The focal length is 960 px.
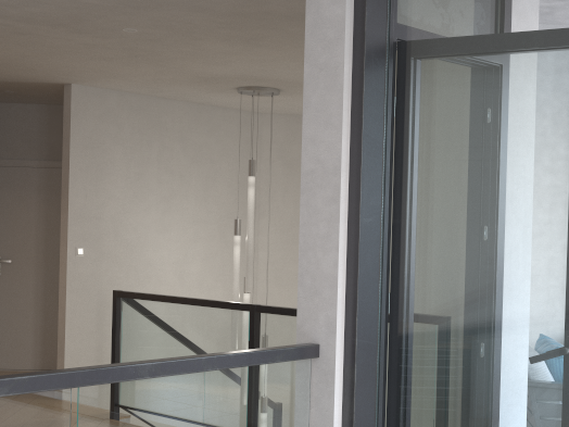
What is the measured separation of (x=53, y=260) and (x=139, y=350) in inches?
115

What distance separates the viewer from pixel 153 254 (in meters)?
9.07

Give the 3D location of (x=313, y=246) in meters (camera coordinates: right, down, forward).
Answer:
(0.11, 0.12, 3.58)

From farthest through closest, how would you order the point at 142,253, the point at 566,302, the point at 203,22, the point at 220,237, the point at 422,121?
the point at 220,237
the point at 142,253
the point at 203,22
the point at 422,121
the point at 566,302

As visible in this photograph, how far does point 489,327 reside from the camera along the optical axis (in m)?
3.23

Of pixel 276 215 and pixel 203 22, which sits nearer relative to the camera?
pixel 203 22

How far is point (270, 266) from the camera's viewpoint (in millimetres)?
10031

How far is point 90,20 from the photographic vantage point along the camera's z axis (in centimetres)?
577

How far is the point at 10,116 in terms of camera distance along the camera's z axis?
1003 cm

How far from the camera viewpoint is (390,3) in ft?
11.7

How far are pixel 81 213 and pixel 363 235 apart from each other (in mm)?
5414

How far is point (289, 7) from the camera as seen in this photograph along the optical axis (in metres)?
5.18

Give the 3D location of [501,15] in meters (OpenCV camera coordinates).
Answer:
(0.74, -0.67, 3.24)

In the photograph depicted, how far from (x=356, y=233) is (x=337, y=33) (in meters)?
0.73

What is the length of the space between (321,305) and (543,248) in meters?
0.87

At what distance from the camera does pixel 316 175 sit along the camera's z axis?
3.58m

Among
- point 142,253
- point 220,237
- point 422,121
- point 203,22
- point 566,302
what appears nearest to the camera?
point 566,302

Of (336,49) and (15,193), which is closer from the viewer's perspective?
(336,49)

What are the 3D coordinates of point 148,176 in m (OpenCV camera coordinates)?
(-1.24, -0.34, 9.02)

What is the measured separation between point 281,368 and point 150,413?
583 mm

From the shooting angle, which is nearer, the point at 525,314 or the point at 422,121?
the point at 525,314

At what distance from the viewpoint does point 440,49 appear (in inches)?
134

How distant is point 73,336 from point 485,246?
5856mm
